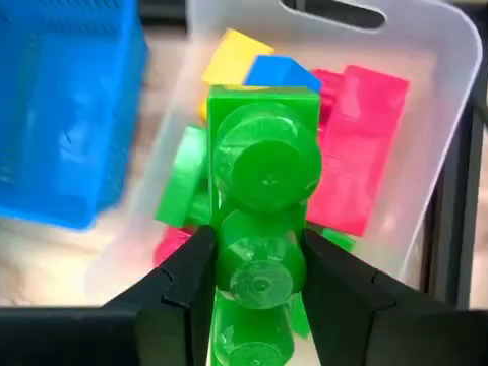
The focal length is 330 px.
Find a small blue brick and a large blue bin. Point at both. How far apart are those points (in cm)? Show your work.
Small blue brick: at (277, 70), depth ≈ 17.9 cm
Large blue bin: at (39, 115), depth ≈ 25.5 cm
Offset across the image ≈ 17.3 cm
Depth offset = 25.5 − 17.9 = 7.6 cm
Total distance = √(offset across the image² + depth offset²) = √(17.3² + 7.6²) = 18.9 cm
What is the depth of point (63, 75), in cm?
25.3
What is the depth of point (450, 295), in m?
0.201
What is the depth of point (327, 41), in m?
0.200
